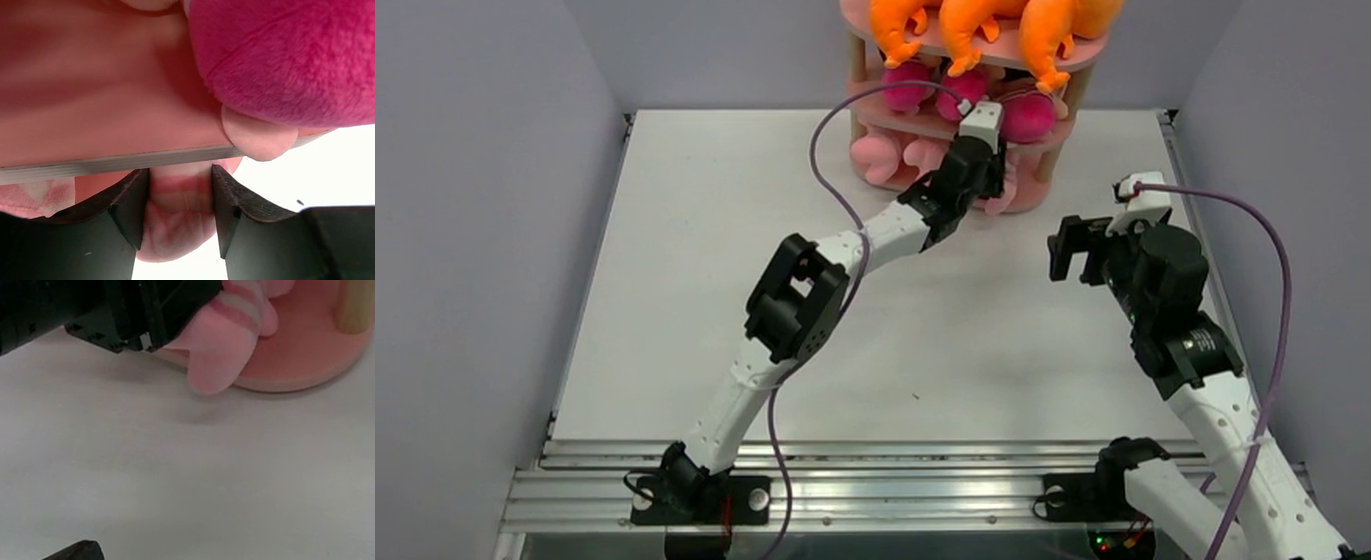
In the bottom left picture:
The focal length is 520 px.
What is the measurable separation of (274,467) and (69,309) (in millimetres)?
212

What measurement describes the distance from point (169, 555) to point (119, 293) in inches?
7.90

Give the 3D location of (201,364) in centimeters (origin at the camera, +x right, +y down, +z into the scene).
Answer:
(1.1, -4.0, 38.7)

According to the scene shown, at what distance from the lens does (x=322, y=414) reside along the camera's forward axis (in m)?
0.43

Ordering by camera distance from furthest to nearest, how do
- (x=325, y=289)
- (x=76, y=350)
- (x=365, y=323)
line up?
(x=76, y=350) → (x=325, y=289) → (x=365, y=323)

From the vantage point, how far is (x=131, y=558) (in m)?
0.39

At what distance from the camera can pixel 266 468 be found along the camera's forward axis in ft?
1.35

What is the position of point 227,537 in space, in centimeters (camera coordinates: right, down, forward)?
(3.0, 9.0, 38.6)

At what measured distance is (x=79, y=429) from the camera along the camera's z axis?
0.46m

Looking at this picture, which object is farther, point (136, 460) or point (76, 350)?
point (76, 350)

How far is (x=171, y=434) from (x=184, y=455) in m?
0.02

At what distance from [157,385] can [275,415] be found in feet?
0.35

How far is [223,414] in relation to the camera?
0.44 metres

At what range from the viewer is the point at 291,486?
0.40 metres

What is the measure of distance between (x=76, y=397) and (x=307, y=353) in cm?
20.3

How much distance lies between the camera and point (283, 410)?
1.432 ft

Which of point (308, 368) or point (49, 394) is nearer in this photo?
point (308, 368)

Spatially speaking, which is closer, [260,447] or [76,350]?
[260,447]

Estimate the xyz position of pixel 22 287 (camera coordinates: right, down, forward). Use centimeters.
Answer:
(-7.1, -5.7, 24.5)

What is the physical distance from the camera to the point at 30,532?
41.3 centimetres

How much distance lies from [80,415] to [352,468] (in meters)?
0.23

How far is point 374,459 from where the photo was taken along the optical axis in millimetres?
401

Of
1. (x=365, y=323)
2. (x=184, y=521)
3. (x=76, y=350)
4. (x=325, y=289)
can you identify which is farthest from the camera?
(x=76, y=350)
